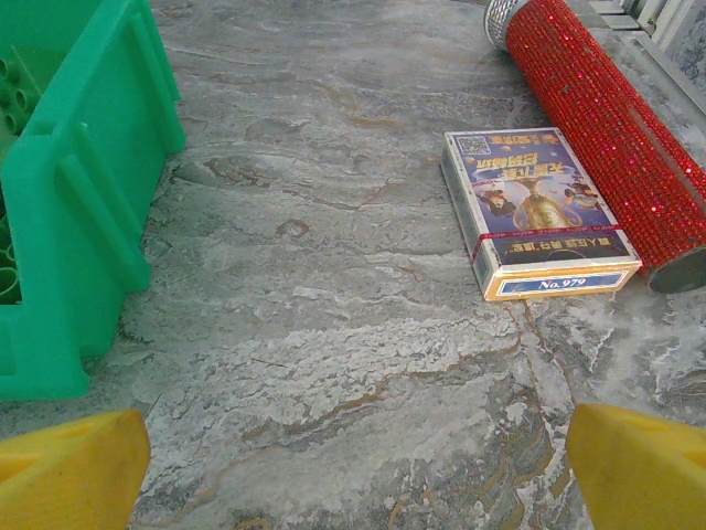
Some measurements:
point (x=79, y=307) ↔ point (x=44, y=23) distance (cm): 14
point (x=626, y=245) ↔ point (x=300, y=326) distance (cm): 13
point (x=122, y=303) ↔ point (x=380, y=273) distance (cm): 11
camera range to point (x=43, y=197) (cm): 11
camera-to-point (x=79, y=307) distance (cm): 14
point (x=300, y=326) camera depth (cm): 17
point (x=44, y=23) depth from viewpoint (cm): 19
